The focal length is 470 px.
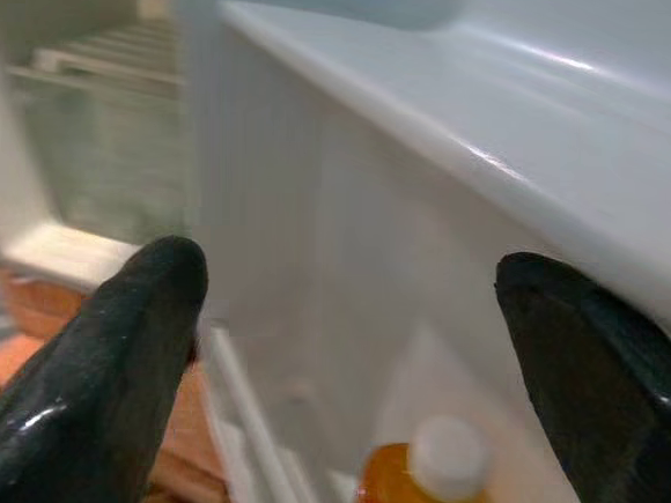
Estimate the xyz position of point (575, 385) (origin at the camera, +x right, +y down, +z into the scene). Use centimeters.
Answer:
(3.7, 2.1, 7.5)

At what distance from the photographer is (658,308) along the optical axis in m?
0.070

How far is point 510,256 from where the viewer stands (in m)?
0.095

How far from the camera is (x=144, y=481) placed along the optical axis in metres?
0.070

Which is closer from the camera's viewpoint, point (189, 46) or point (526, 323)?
point (526, 323)

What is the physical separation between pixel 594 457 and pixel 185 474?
0.564 m

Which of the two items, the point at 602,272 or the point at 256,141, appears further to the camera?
the point at 256,141

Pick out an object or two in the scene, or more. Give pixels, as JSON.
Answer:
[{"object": "orange bottle", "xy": [426, 480]}]

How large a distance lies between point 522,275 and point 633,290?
0.065 ft

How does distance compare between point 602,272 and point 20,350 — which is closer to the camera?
point 602,272

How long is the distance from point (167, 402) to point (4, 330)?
3.066ft

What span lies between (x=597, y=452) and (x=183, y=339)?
0.228 ft

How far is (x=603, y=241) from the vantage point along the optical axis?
0.243ft

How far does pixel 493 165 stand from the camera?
89 millimetres

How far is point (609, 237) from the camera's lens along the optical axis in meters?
0.073

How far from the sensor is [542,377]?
8.5cm

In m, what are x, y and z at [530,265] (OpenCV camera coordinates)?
(0.036, 0.003, 0.089)

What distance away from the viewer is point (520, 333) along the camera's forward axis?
0.299ft
